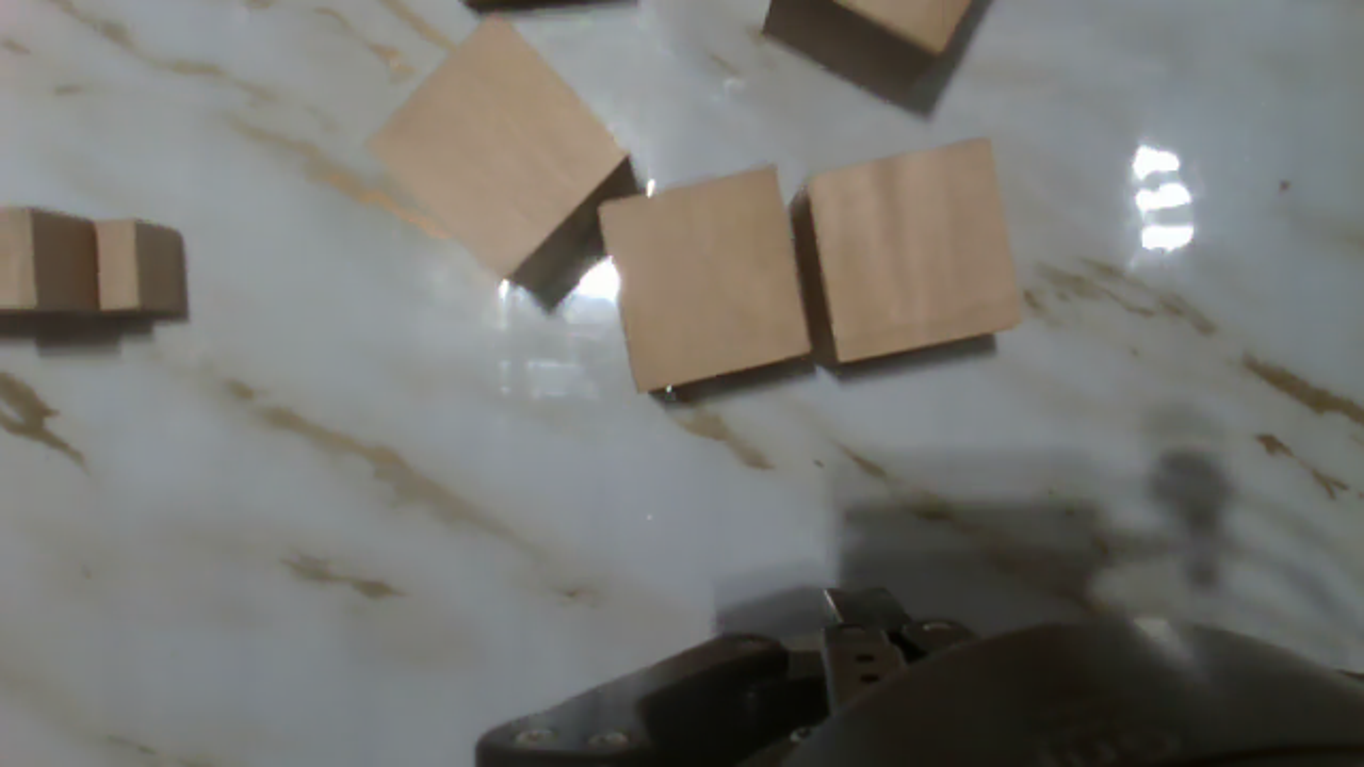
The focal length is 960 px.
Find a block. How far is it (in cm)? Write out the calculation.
Pixel: (697, 237)
Endpoints: (688, 189), (727, 372)
Apparent size = sqrt((727 - 688)^2 + (372 - 189)^2) = 187 px
Physical size ≈ 5.9 cm
Distance = focal length * physical size / apparent size = 960 * 5.9 / 187 = 30.3 cm
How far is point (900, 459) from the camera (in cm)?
36.7
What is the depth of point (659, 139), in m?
0.361
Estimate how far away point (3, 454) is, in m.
0.359
